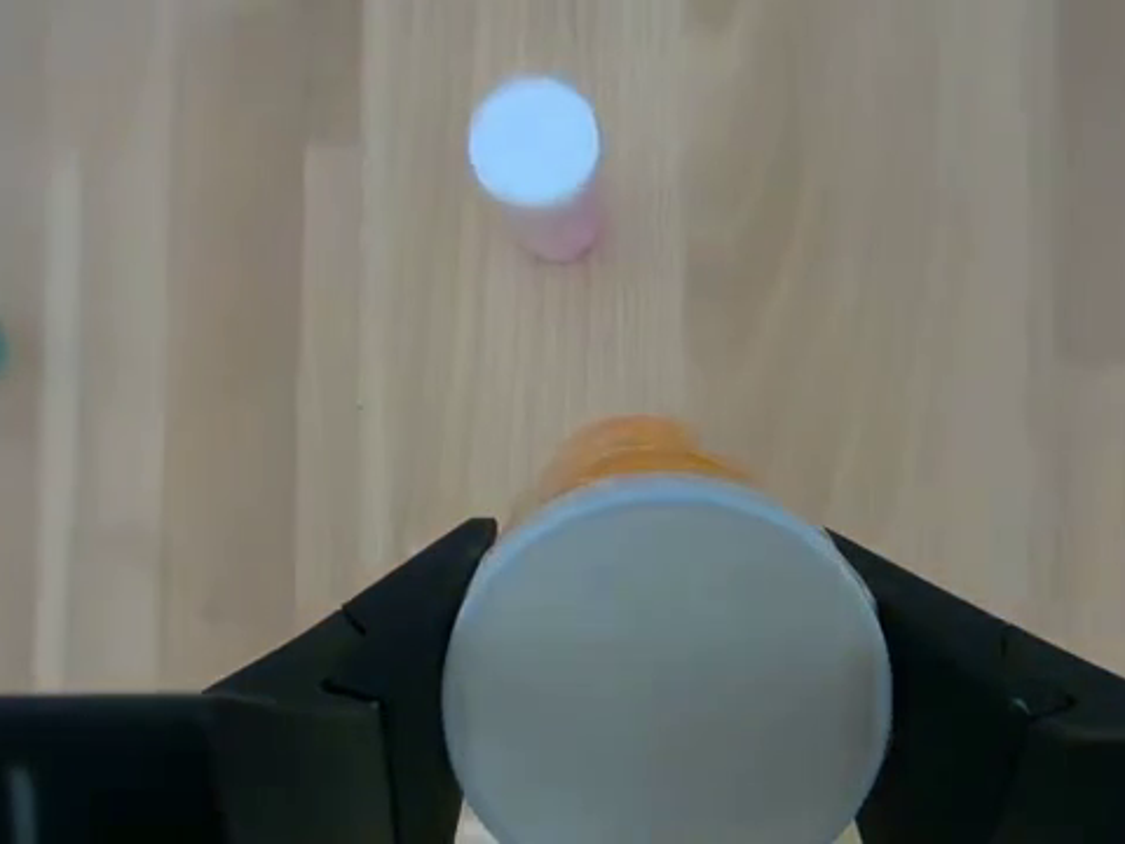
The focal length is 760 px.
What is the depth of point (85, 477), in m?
0.264
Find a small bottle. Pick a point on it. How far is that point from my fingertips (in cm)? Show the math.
Where the fingertips would meet: pixel (653, 563), depth ≈ 11.0 cm
Small bottle: pixel (533, 130), depth ≈ 15.3 cm
Forward = object depth − fingertip depth = 15.3 − 11.0 = 4.3 cm
Right of the fingertips ≈ -2.0 cm
Down from the fingertips ≈ -8.0 cm
Total distance = √(forward² + right² + down²) = √(4.3² + (-2.0)² + (-8.0)²) = 9.3 cm
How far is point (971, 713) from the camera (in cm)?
6.5
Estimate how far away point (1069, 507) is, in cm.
24.9
